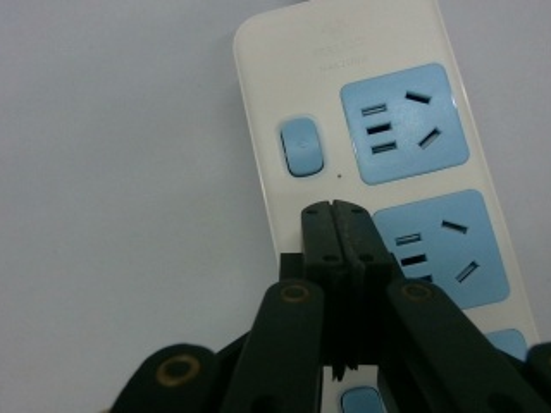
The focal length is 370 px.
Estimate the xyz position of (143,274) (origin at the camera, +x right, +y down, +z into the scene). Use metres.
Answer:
(-0.052, 0.027, 0.151)

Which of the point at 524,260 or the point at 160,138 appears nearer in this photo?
the point at 524,260

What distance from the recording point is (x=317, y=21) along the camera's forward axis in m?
0.124

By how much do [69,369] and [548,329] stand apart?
7.14 inches

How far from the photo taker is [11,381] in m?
0.153

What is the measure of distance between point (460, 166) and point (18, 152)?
0.177 metres

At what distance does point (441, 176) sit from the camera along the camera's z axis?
0.111 m

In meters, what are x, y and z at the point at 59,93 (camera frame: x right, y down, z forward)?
(-0.094, -0.049, 0.168)

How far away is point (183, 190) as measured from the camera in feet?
0.505

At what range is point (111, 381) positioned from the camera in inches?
5.81

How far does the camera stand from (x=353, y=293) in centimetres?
7.5

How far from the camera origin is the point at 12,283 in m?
0.159

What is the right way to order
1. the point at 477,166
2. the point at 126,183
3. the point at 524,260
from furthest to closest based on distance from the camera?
the point at 126,183, the point at 524,260, the point at 477,166

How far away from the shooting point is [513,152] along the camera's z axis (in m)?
0.137

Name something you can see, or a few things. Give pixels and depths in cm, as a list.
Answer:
- switch (300,147): 11.8 cm

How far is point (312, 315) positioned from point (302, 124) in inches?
2.78

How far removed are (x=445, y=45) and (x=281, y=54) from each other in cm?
5.3

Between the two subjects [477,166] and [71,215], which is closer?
[477,166]
